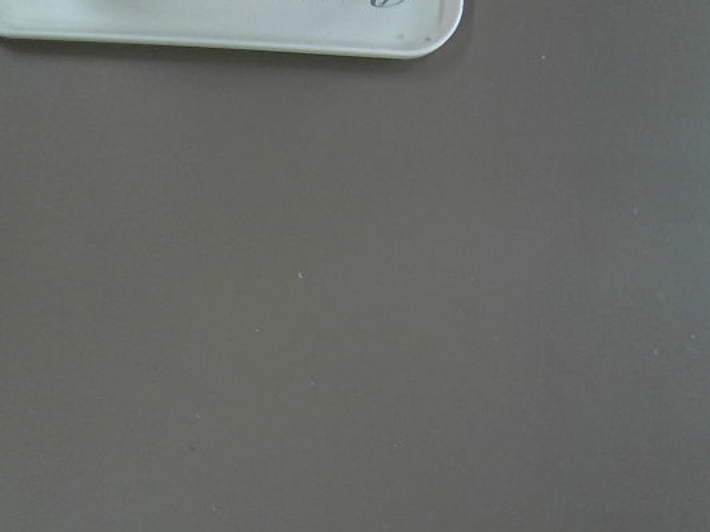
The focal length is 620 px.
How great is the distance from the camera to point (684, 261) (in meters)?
0.383

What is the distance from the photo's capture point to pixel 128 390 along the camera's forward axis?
0.374 meters

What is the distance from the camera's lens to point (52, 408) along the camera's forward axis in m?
0.372

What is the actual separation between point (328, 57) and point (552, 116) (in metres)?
0.144

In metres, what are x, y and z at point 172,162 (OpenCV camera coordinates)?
(-0.112, -0.063, 0.382)

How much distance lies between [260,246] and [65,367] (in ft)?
0.450

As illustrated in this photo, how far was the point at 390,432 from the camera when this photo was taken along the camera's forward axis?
0.375 metres

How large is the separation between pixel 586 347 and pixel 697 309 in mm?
74

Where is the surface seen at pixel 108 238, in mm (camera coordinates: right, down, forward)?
(-150, -17, 378)

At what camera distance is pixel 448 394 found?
14.84 inches

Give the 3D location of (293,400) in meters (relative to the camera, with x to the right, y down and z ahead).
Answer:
(-0.037, 0.082, 0.375)

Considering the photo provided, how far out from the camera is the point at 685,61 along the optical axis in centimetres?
39.0

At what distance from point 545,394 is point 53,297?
30.4cm

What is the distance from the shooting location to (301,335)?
14.85 inches

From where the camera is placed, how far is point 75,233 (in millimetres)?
378

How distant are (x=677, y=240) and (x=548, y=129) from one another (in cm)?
10.6

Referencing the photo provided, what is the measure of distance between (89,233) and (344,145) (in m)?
0.164

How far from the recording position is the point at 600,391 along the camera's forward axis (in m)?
0.378
